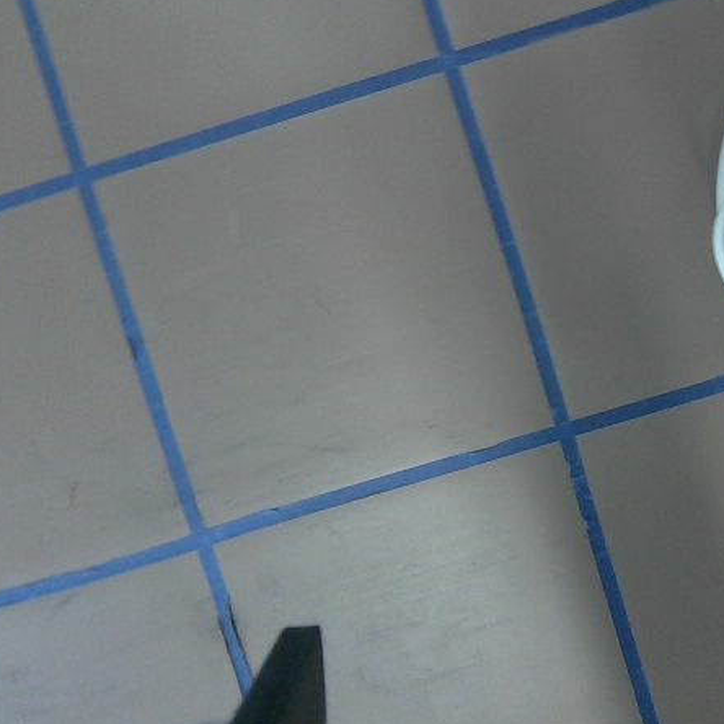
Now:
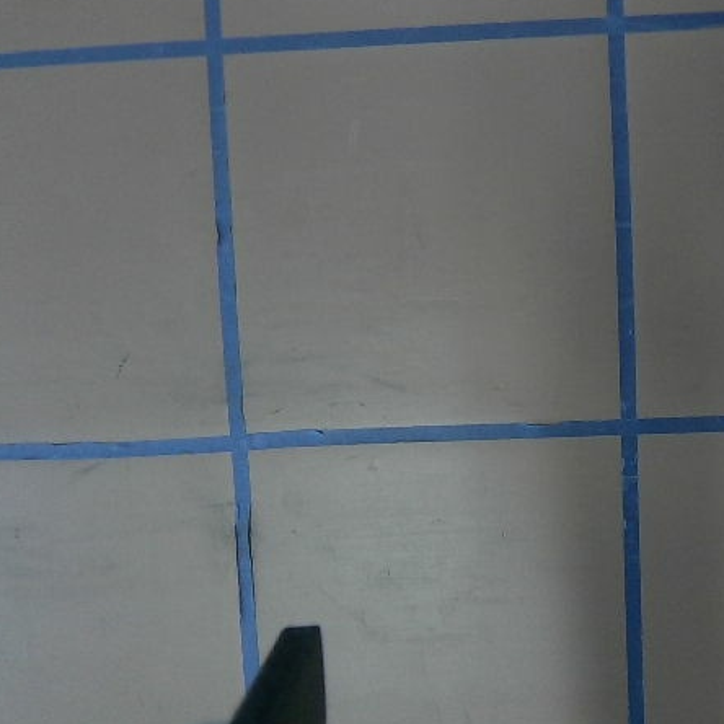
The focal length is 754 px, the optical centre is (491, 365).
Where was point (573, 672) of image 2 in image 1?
[573, 677]
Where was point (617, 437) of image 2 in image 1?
[556, 443]
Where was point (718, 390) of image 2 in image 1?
[638, 374]
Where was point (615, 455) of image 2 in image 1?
[559, 461]
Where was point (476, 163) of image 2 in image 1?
[356, 221]
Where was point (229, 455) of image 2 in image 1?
[195, 554]
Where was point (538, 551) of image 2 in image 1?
[510, 570]
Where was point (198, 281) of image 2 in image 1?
[124, 398]
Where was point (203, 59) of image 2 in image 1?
[74, 191]
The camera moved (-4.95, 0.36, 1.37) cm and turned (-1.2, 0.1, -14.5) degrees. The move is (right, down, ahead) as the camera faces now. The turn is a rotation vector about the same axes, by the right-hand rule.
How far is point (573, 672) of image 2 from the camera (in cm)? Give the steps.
In image 1: (573, 677)
Lens distortion: small
Without the rotation = (573, 677) rotated by (1.2, -0.1, 14.5) degrees = (493, 669)
Disparity in x = 493 - 573 = -80 px
Pixels from centre = 493 - 491 = 2 px
Depth = (focal length * move right - pixels from centre * move ahead) / disparity = (754 * (-4.95) - 2 * 1.37) / (-80) = (-3732.3 - 2.74) / (-80) = -3735.04 / (-80) = 46.7 cm
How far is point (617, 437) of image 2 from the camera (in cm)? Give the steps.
In image 1: (556, 443)
Lens distortion: small
Without the rotation = (556, 443) rotated by (1.2, -0.1, 14.5) degrees = (535, 441)
Disparity in x = 535 - 617 = -82 px
Pixels from centre = 535 - 491 = 44 px
Depth = (focal length * move right - pixels from centre * move ahead) / disparity = (754 * (-4.95) - 44 * 1.37) / (-82) = (-3732.3 - 60.28) / (-82) = -3792.58 / (-82) = 46.3 cm
